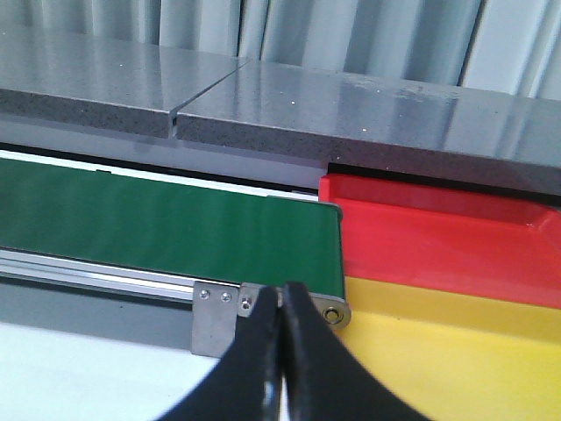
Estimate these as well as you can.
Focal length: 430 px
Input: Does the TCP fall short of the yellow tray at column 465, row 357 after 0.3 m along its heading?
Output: no
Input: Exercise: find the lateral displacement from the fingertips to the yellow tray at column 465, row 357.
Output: 15.1 cm to the right
